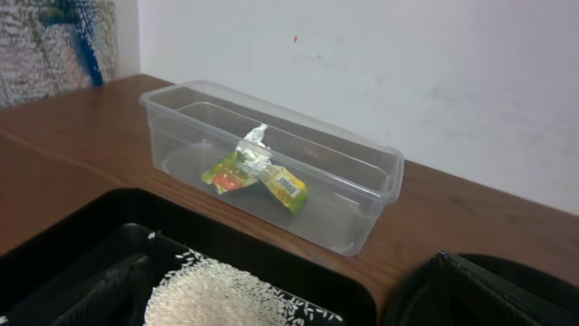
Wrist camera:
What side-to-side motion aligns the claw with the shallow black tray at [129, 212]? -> left by 165 millimeters
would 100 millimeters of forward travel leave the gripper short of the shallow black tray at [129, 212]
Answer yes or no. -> yes
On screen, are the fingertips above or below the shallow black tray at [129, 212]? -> below
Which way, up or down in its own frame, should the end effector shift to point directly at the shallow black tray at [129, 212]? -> down
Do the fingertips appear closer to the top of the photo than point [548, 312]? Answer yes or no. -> yes
